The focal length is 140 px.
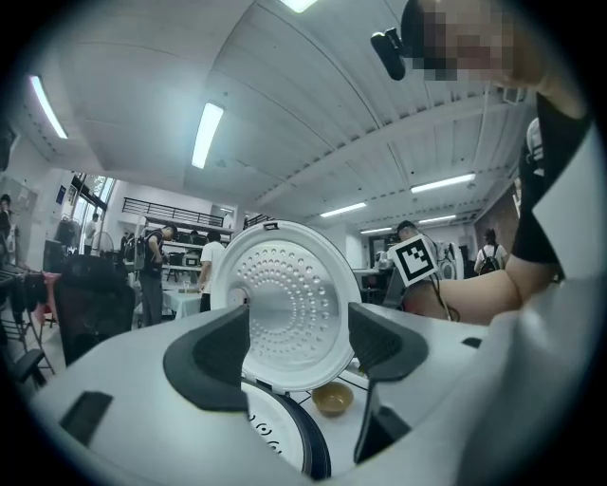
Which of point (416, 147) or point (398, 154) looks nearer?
point (416, 147)

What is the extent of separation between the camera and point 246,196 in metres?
3.62

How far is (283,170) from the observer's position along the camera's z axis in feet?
8.42

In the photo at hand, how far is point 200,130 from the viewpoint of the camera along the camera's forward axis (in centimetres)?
114.0

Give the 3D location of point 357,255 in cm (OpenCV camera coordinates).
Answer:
(199.1, 63.4, 494.7)

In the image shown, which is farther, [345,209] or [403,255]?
[345,209]

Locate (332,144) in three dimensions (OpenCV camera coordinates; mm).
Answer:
(462, -1414, 1917)

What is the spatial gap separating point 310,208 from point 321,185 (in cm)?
132.6

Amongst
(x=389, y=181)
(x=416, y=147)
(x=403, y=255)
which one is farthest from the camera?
(x=389, y=181)

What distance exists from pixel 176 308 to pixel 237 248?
2.06 m

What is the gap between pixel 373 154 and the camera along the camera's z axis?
2009 mm

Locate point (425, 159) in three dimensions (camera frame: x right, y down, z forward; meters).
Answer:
(2.197, -1.395, 1.884)

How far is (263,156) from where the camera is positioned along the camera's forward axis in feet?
7.08

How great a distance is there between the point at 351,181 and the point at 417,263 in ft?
10.15

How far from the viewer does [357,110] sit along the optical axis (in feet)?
4.30

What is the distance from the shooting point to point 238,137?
5.620ft

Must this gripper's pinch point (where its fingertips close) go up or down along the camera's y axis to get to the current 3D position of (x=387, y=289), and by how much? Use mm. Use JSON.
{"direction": "down", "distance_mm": 24}

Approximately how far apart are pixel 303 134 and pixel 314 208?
267.7cm

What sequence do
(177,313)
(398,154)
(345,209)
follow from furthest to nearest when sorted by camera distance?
1. (345,209)
2. (398,154)
3. (177,313)

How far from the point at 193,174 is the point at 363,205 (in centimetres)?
376.7

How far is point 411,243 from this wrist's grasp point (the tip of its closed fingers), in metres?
0.18

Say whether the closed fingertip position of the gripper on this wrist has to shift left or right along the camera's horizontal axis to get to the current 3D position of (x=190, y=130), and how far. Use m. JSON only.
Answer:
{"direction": "left", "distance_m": 1.546}

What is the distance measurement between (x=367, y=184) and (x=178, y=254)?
4.15m

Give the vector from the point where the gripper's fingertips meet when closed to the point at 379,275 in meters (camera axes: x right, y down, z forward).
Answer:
(0.110, 0.004, 0.088)

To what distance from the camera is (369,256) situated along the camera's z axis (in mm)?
5097

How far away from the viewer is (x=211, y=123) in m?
1.09

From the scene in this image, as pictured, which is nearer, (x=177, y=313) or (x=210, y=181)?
(x=177, y=313)
